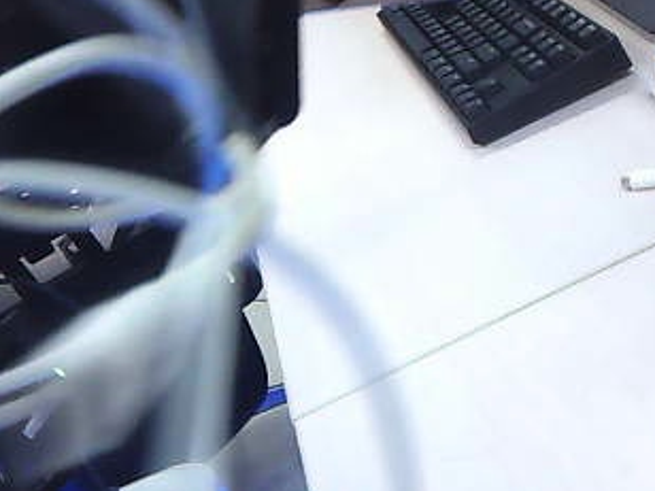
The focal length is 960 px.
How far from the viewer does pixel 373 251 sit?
0.71 meters

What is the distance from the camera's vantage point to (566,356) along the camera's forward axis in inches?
21.48

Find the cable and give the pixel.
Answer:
(39, 207)

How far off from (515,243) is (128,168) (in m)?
0.49

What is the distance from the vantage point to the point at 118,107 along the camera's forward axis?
0.643 feet

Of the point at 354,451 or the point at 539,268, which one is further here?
the point at 539,268

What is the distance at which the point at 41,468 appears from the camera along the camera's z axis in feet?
1.66

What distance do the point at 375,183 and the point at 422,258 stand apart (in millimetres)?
133

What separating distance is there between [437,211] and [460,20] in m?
0.28

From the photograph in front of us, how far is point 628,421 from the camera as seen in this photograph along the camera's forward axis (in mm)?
492

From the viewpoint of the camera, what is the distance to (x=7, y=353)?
50.1 centimetres

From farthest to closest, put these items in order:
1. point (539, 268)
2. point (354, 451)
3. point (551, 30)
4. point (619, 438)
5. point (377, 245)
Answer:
1. point (551, 30)
2. point (377, 245)
3. point (539, 268)
4. point (354, 451)
5. point (619, 438)

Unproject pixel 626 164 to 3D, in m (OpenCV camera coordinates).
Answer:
(0.206, -0.056, 0.666)

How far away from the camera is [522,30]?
2.740 ft

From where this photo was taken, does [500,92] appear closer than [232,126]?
No

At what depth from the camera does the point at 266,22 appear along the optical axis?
0.19m

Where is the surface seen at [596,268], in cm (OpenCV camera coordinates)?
(16.3, 1.4, 59.4)

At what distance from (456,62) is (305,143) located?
0.550 ft
